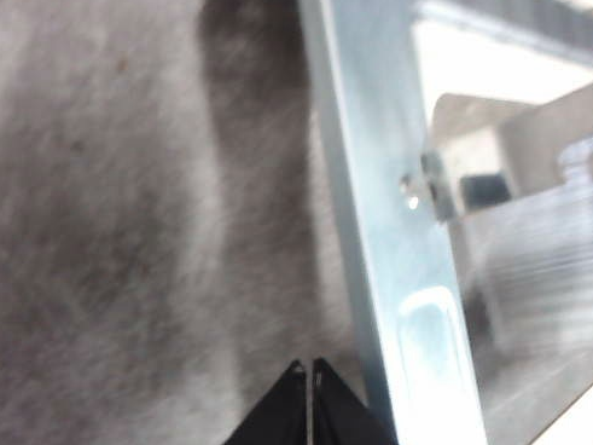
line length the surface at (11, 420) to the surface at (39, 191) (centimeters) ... 4
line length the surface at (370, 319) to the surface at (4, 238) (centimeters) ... 7
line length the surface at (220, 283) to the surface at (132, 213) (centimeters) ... 3
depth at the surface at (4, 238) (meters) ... 0.11
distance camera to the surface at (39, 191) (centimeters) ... 11
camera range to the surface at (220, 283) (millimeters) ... 134
